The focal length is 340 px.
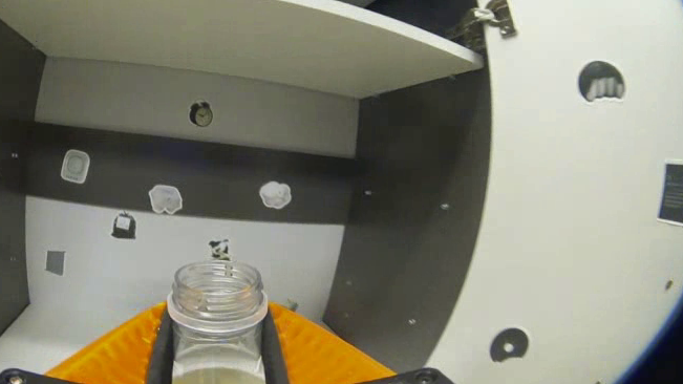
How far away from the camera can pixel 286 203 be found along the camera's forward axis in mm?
475

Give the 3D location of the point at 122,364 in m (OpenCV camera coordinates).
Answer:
(-0.062, 0.067, 0.078)

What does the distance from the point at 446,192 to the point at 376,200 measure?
134 millimetres

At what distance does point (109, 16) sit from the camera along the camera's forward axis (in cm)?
19.5

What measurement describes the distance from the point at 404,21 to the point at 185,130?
13.48 inches

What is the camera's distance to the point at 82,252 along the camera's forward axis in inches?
13.62

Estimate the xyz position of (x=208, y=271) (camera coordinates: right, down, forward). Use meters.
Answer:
(-0.057, 0.042, 0.138)

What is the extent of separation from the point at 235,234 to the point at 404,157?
0.832 feet

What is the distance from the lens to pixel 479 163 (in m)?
0.31

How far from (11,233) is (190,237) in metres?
0.25

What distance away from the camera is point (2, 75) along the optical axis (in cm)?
18.3

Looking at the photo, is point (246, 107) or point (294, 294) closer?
point (246, 107)

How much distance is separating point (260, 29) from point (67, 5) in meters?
0.17

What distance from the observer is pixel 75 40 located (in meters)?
0.24

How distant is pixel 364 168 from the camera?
49.8 cm

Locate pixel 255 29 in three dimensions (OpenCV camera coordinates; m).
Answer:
(-0.066, -0.161, 0.256)

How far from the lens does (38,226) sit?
310mm

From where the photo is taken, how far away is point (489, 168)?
0.972ft

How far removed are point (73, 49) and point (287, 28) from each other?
268mm

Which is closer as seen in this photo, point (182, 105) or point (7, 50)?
point (7, 50)

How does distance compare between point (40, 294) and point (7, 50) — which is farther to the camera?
point (40, 294)
